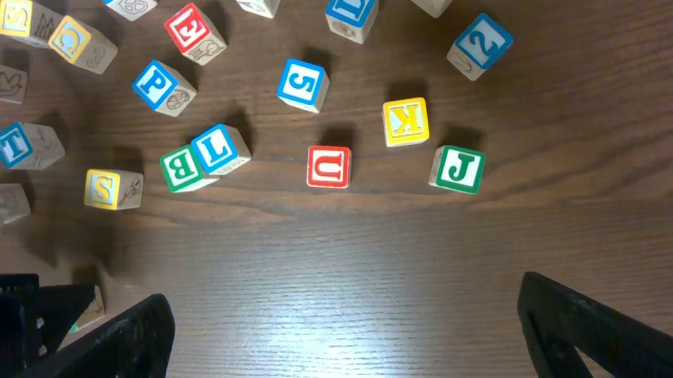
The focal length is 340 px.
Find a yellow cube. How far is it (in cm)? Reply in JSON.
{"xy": [405, 111], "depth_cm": 24.4}
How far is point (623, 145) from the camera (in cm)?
25.5
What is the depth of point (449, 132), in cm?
27.0
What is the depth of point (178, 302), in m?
0.303
